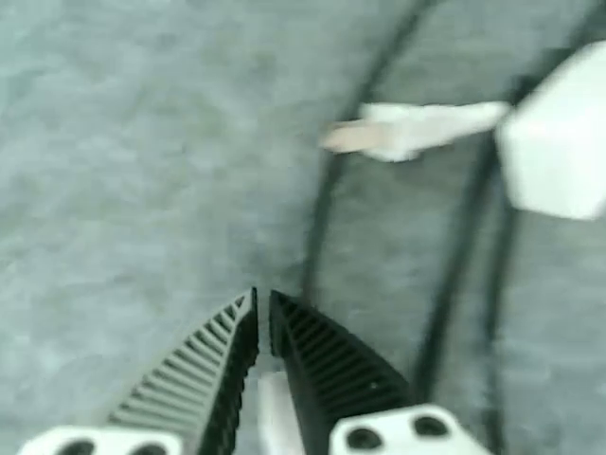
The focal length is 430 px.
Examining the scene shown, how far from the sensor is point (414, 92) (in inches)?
5.39

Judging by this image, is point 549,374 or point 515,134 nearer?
point 515,134

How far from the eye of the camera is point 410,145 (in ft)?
0.385

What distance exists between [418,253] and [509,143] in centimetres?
4.1

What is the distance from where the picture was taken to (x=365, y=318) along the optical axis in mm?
135

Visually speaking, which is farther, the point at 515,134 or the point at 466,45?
the point at 466,45

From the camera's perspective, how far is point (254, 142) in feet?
0.432

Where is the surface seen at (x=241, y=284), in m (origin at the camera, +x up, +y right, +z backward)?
(-0.017, -0.018, -0.131)

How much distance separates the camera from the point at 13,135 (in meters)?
0.125

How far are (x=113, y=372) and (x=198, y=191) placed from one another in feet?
0.194

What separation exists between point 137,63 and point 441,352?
0.423ft

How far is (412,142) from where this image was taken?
11.7 cm

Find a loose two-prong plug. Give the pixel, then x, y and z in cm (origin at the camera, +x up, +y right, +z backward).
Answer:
(407, 128), at (2.7, 2.9, -11.7)

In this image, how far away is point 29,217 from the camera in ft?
0.411

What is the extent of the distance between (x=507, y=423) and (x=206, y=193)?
4.77 inches

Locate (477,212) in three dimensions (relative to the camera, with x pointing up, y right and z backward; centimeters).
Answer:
(0.5, 5.6, -13.7)

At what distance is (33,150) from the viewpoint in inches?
4.93
